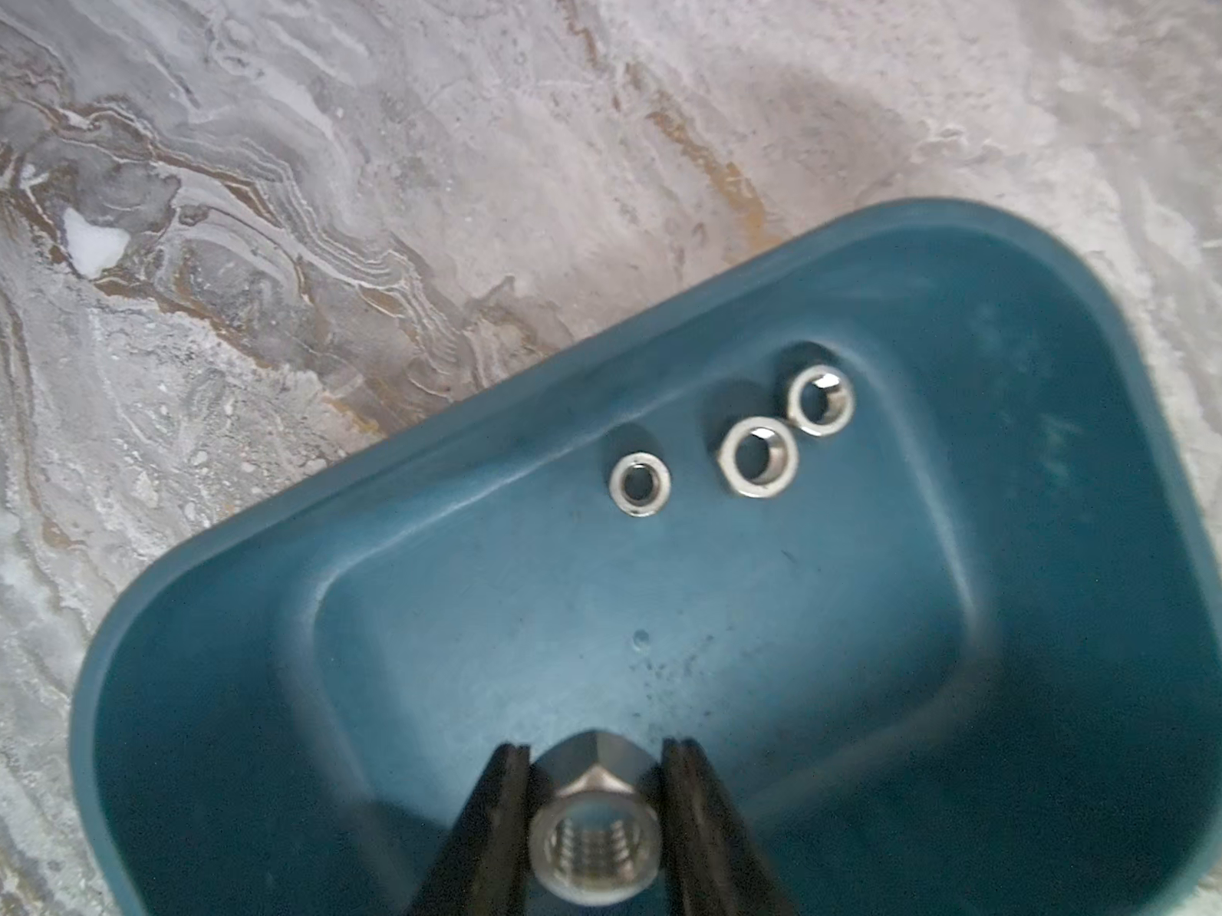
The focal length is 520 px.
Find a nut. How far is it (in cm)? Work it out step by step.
Pixel: (596, 779)
Edges: (532, 818), (657, 818)
Span in pixels = 657 − 532 = 125 px
Real span ≈ 2.1 cm
Distance from the camera = focal length × real span / span in pixels = 520 × 2.1 / 125 = 8.7 cm
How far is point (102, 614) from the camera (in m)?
0.17
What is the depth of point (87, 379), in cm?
16.7
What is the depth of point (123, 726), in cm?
11.5
